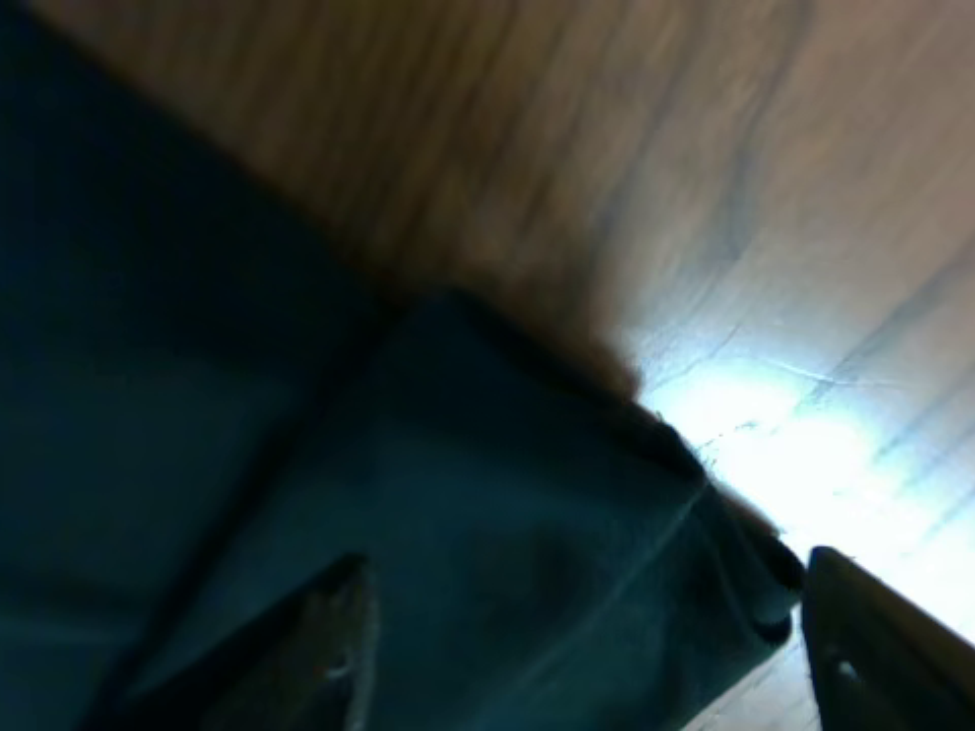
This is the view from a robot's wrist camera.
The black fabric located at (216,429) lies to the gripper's left.
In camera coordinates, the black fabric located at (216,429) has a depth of 0.13 m.
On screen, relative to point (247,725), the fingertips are higher.
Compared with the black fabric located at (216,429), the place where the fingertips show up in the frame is lower.
